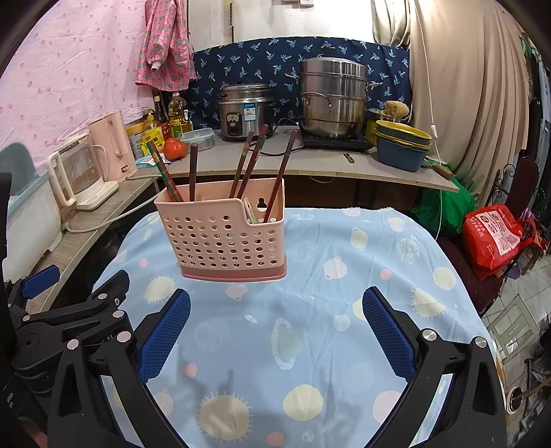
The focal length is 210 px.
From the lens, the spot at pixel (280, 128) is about 42 in away.
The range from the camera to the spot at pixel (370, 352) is 9 in.
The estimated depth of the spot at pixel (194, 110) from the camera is 42 in.
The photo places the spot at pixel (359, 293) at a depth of 12 in.
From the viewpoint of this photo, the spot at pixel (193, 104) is 41 in away.
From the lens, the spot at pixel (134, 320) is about 11 in away.
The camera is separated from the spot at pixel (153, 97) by 34 in.
